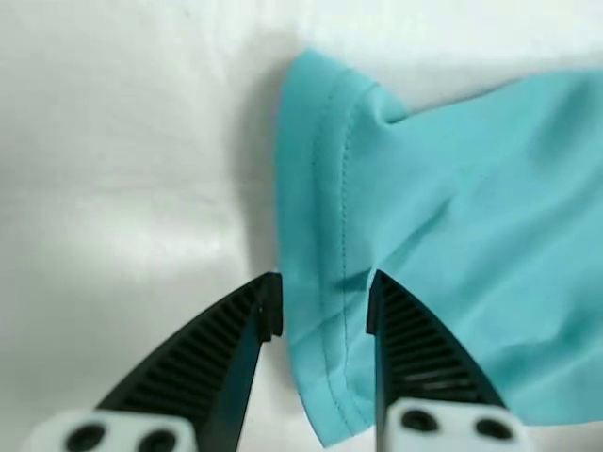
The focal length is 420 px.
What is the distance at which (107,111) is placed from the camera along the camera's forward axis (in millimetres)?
116

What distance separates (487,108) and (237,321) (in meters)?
0.089

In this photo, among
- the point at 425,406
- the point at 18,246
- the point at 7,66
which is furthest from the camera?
the point at 18,246

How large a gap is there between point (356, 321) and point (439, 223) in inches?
1.71

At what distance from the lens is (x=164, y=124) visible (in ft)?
0.391

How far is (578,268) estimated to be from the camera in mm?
148

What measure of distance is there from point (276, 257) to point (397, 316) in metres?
0.052

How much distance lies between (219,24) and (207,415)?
90mm

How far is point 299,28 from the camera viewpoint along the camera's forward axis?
108mm

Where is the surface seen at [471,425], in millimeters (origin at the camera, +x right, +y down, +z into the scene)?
(29, 34, 74)

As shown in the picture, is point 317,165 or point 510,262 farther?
point 510,262

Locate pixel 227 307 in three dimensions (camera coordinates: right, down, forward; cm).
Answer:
(-1.9, 2.1, 11.2)

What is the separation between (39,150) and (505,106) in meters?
0.132

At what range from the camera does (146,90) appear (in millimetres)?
114

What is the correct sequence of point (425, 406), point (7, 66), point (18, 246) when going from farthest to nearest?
point (18, 246)
point (7, 66)
point (425, 406)

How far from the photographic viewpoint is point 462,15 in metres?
0.109

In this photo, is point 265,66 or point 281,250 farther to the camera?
point 281,250

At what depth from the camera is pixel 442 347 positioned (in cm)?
9.5

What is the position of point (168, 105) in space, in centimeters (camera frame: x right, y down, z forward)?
(-3.6, -3.3, 11.6)

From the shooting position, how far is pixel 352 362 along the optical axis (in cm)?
15.6

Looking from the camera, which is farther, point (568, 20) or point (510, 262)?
point (510, 262)

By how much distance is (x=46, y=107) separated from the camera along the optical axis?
11.5cm

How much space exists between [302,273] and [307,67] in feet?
0.205
